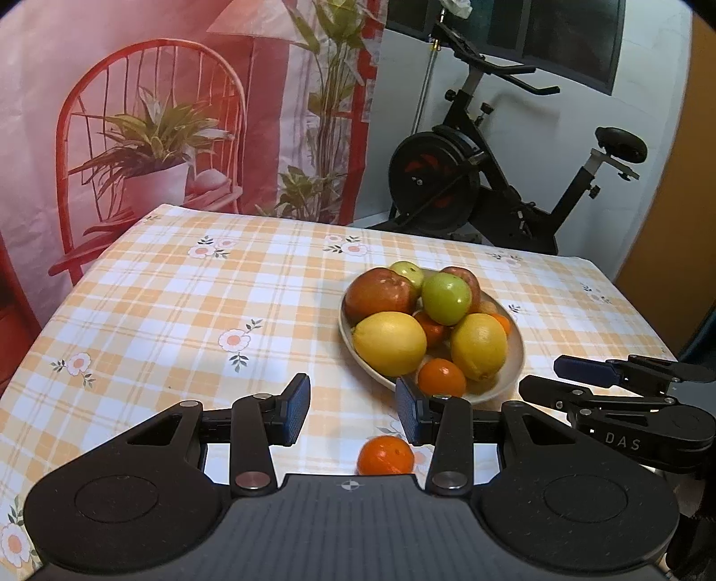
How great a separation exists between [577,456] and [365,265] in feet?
1.299

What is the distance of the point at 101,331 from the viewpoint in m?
0.282

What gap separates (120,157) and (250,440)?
586mm

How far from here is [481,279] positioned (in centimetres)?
45.7

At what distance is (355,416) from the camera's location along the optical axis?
0.262 metres

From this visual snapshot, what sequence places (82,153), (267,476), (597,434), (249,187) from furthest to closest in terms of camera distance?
1. (249,187)
2. (82,153)
3. (597,434)
4. (267,476)

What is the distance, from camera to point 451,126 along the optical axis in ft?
4.025

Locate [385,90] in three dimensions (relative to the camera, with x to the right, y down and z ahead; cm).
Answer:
(16.3, -98.5, 131.4)

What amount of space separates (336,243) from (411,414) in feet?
1.292

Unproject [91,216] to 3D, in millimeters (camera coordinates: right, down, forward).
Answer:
(-451, -150, 438)

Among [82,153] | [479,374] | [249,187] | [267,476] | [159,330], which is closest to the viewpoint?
[267,476]

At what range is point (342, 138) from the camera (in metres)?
0.910

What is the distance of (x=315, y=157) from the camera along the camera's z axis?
868mm

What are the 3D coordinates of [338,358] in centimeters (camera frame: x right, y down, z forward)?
(-1.1, 5.1, 31.0)

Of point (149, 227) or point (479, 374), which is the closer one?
point (479, 374)

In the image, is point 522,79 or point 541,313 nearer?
point 541,313

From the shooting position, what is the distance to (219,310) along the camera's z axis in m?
0.336

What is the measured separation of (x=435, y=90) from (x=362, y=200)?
730 millimetres

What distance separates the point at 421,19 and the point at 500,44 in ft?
1.447

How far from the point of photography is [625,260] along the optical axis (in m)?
0.694

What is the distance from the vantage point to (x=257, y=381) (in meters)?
0.275

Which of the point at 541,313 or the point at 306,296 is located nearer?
the point at 306,296

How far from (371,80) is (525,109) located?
2.619 ft
